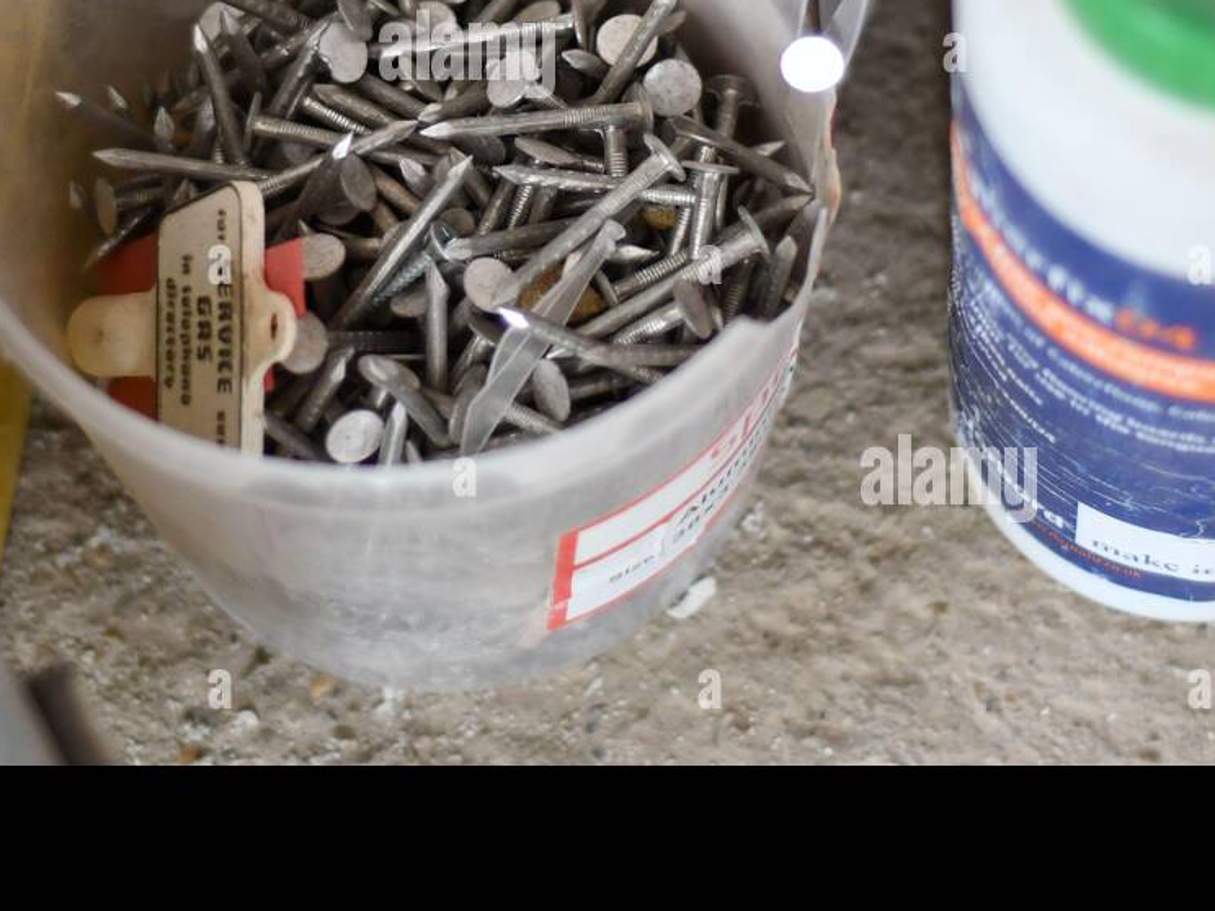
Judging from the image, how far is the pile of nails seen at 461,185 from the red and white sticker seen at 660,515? ~0.064 m.
